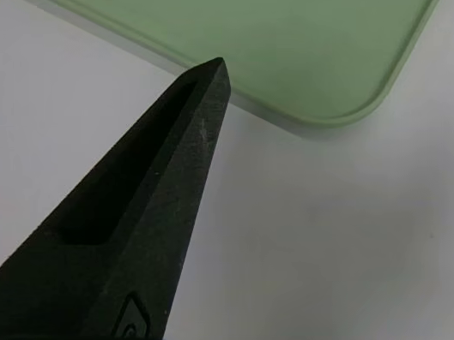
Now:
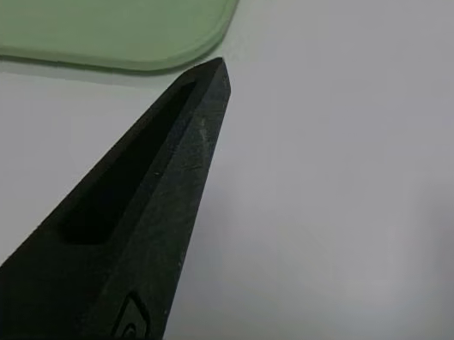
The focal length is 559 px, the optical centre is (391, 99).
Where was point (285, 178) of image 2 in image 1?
[403, 274]
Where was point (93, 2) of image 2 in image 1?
[275, 14]
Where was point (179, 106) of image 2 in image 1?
on the gripper
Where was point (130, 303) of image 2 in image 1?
on the gripper
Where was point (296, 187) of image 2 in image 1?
[411, 286]
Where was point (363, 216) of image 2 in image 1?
out of view
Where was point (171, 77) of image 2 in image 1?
[327, 126]
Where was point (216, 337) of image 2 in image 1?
out of view
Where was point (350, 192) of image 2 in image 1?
out of view
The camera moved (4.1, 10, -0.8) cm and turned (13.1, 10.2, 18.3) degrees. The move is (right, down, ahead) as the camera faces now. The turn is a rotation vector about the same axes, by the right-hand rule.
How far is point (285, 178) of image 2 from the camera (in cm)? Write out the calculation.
In image 1: (403, 274)
Lens distortion: small
With the camera's turn undone = (403, 274) rotated by (-13.1, -10.2, -18.3) degrees = (383, 429)
Shift in y = 429 - 178 = 251 px
Pixels from centre = 429 - 99 = 330 px
Depth = (focal length × move down - pixels from centre × move ahead) / shift = (559 × 10 - 330 × (-0.8)) / 251 = (5590 - (-264)) / 251 = 5854 / 251 = 23.3 cm
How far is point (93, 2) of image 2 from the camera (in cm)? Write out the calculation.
In image 1: (275, 14)
Lens distortion: small
With the camera's turn undone = (275, 14) rotated by (-13.1, -10.2, -18.3) degrees = (166, 199)
Shift in y = 199 - 2 = 197 px
Pixels from centre = 199 - 99 = 100 px
Depth = (focal length × move down - pixels from centre × move ahead) / shift = (559 × 10 - 100 × (-0.8)) / 197 = (5590 - (-80)) / 197 = 5670 / 197 = 28.8 cm
